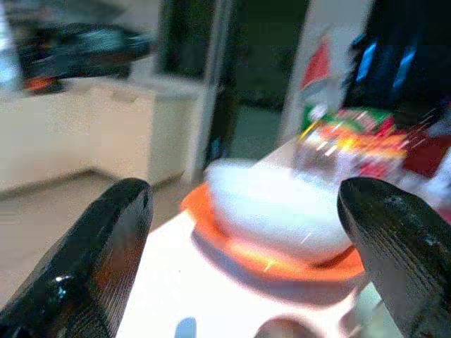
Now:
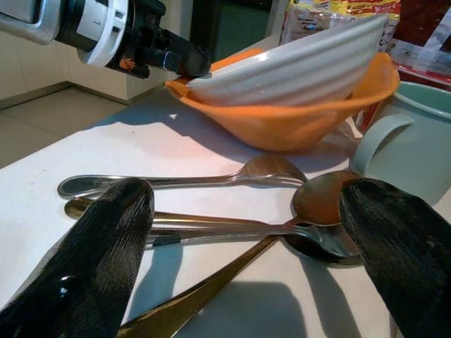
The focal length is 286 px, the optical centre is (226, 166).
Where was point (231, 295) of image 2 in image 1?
out of view
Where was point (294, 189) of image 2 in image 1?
out of view
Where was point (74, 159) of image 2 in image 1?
hidden
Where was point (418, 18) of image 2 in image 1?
[422, 156]
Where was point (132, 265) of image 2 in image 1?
on the gripper
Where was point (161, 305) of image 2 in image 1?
out of view
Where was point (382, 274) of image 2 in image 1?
on the gripper
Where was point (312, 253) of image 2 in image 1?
out of view
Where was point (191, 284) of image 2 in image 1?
out of view
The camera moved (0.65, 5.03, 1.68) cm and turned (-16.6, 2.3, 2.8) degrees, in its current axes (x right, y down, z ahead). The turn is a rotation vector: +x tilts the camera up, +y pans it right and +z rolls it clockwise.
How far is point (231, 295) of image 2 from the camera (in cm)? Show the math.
Same point in image 1: out of view, so can't triangulate
Estimated depth ≈ 13.5 cm
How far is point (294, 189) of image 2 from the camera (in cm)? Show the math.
Same point in image 1: out of view, so can't triangulate
Estimated depth ≈ 21.3 cm
